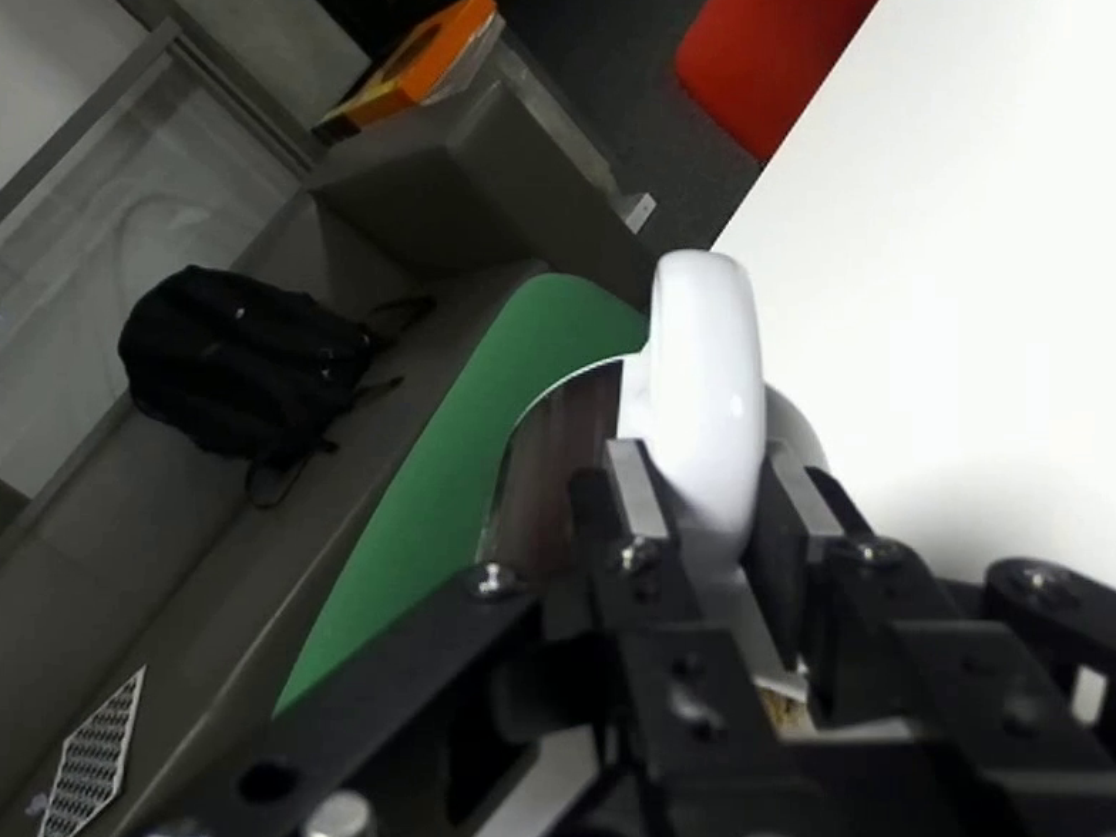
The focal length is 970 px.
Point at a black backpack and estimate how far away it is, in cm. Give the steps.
Location: (244, 359)
Endpoints: (189, 437), (305, 295)
Span in the image = √((305 − 189)² + (437 − 295)²) = 183 px
Real span ≈ 35.3 cm
Depth = focal length × real span / span in the image = 970 × 35.3 / 183 = 187.1 cm
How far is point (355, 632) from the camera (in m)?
0.621
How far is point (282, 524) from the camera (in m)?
1.654
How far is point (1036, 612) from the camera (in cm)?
11.5
